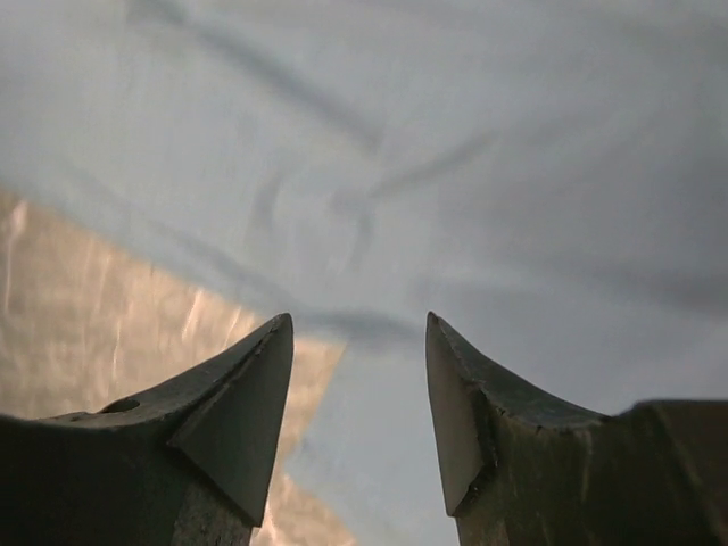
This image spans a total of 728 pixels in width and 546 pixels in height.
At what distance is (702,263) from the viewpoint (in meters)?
0.199

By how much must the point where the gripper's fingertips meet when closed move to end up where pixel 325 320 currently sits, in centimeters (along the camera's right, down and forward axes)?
(-2.2, 1.1, 11.3)

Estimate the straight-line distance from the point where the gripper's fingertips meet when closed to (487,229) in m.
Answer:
0.104

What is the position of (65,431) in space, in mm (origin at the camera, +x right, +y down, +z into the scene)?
(-29, 15, 42)

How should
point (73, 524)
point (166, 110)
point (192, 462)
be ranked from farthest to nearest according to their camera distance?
1. point (166, 110)
2. point (192, 462)
3. point (73, 524)

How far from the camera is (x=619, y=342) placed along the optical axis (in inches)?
8.58

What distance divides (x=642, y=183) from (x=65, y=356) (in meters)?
0.394

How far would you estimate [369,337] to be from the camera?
0.257 metres

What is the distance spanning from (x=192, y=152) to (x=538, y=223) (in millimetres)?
196

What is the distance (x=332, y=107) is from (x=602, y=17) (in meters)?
0.128

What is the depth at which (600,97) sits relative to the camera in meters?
0.195

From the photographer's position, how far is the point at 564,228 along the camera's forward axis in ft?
0.697

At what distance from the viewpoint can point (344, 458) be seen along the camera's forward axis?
0.284 meters

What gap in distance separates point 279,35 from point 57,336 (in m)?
0.275

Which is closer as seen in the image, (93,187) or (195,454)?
(195,454)

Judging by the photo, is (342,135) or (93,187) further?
(93,187)

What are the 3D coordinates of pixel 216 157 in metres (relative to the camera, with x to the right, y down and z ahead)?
(-0.090, -0.065, 0.256)

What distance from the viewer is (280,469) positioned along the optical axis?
0.301 metres

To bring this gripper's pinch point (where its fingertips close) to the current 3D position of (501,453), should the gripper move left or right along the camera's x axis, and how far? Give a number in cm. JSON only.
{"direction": "right", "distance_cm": 2.2}

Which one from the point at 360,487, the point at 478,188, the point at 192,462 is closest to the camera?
the point at 192,462

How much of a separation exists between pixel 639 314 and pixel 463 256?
0.088 m

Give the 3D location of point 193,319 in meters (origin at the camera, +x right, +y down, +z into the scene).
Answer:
(-0.117, 0.032, 0.291)

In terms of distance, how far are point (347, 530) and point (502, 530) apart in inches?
10.57

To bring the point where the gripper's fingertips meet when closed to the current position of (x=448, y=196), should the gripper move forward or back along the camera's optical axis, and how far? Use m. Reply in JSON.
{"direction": "forward", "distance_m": 0.075}

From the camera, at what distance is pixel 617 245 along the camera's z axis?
0.208 meters

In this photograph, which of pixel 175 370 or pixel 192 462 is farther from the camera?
pixel 175 370

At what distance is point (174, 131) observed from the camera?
0.854ft
